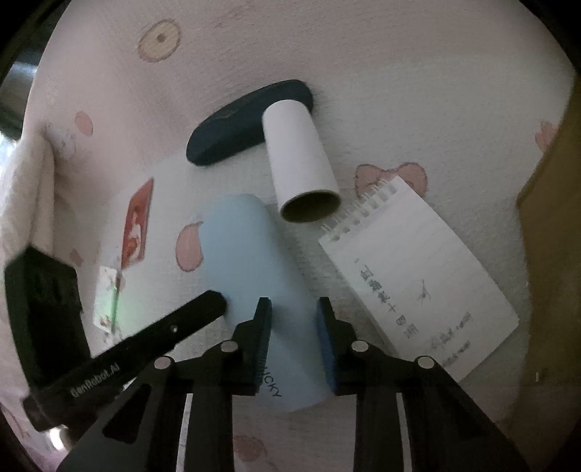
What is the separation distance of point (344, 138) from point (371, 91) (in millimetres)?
67

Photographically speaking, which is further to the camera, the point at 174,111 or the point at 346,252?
the point at 174,111

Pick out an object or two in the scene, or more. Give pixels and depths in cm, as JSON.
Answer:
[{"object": "white spiral-bound notepad", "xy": [418, 276], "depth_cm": 11.5}]

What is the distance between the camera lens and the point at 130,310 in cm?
25.1

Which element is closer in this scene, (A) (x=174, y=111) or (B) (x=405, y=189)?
(B) (x=405, y=189)

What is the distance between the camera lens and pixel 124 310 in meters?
0.260

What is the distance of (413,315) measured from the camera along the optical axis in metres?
0.111

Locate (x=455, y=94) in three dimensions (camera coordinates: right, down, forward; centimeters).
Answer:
(15.2, -14.1, 12.8)

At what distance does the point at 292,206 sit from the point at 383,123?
0.351 ft

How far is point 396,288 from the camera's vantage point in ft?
0.391

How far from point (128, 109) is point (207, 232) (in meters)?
0.285

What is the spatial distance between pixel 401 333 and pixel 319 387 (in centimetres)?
5.6

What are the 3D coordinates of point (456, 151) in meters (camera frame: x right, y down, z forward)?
(0.124, -0.071, 0.123)

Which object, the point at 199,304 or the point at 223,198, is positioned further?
the point at 223,198

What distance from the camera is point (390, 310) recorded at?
0.118 meters

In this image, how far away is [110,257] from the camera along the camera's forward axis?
1.082 feet

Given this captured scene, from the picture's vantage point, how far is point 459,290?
101mm

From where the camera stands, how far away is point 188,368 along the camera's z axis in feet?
0.219
